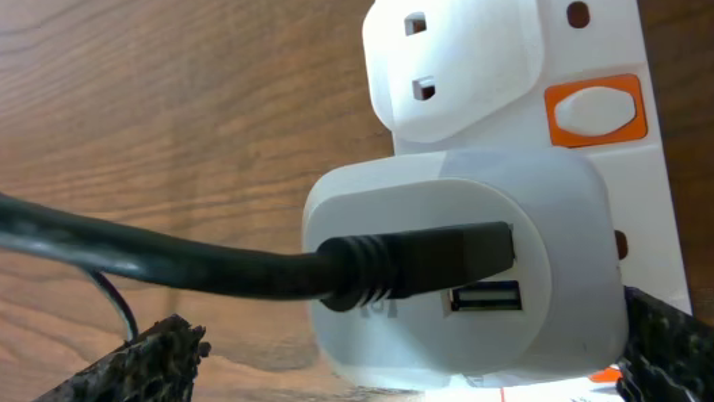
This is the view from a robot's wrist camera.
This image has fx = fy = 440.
(1) What depth does the camera see pixel (285,156) at? Roughly is fine. Tell me briefly.
Solution: Estimated at 18 cm.
(2) In the actual world, pixel (266,238) is how far from the narrow white plastic power strip near (496,10)? Roughly is fine. Tell me briefly.
Solution: About 13 cm, straight-line.
(3) So how far is pixel (709,8) from pixel (149,372)? Roughly is fine. Tell me briefly.
Solution: 15 cm or so.
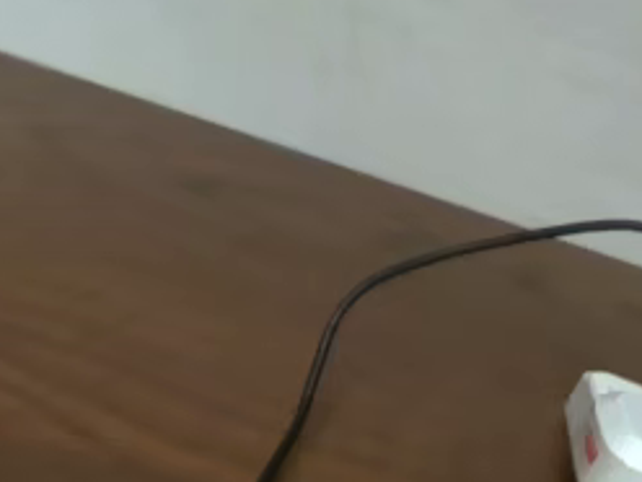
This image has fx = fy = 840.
(4) What depth does the camera see pixel (177,6) at? Roughly is fine. Tell me briefly.
Solution: Estimated at 61 cm.
(5) In the actual world, pixel (423,45) is how far from pixel (122,314)? Roughly is fine. Tell me briefly.
Solution: About 30 cm, straight-line.
(6) So how far is pixel (177,6) from pixel (542,143)? Roughly is fine. Tell me briefly.
Solution: 28 cm or so.
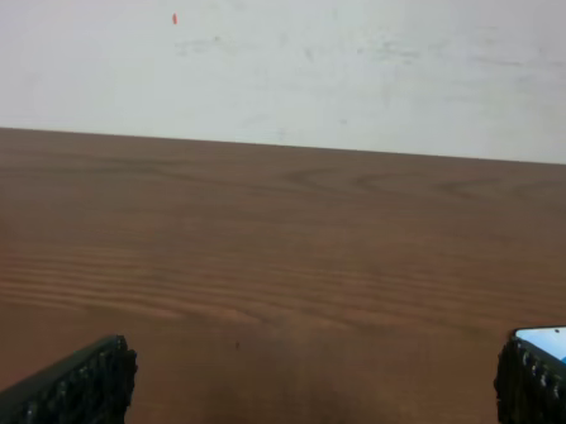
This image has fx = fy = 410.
(7) What depth does the camera see the pale wall near (329,62) at? Roughly is fine. Tell me briefly.
Solution: Estimated at 55 cm.
(8) In the actual world, pixel (303,224) is how far from the pale wall near (329,62)? Roughly is fine. Tell me briefly.
Solution: About 25 cm, straight-line.
(9) So how far is pixel (224,414) from pixel (443,12)? Roughly is fine. Tell me briefly.
Solution: 51 cm or so.
